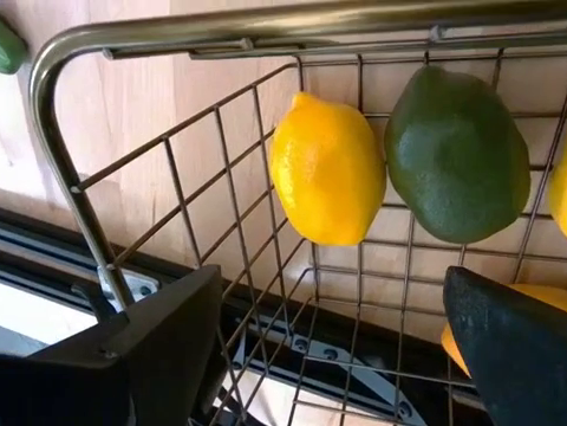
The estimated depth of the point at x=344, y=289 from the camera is 10 inches.
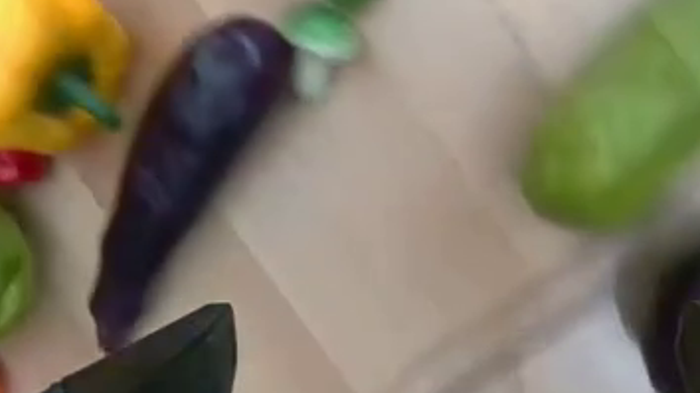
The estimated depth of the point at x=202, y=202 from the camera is 10 inches.
